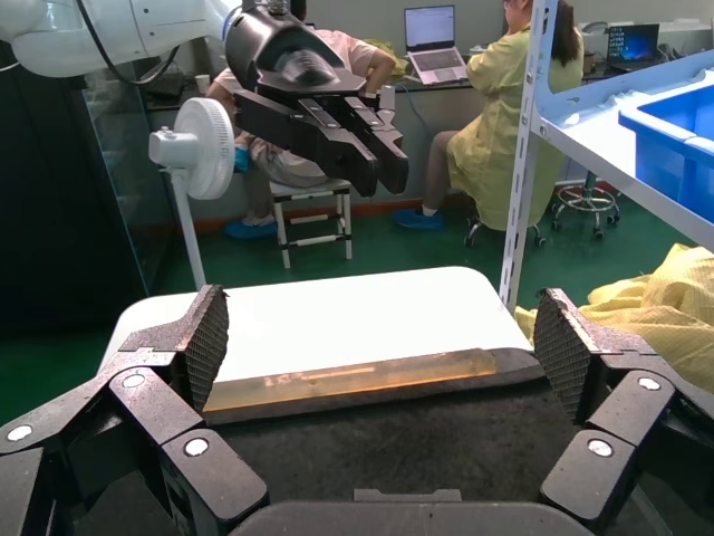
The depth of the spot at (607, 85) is 0.62 m.
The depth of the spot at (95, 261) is 1.75 m.
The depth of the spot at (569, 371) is 0.12 m.
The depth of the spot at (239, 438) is 0.51 m.
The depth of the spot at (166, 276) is 2.23 m.
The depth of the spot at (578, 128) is 0.57 m.
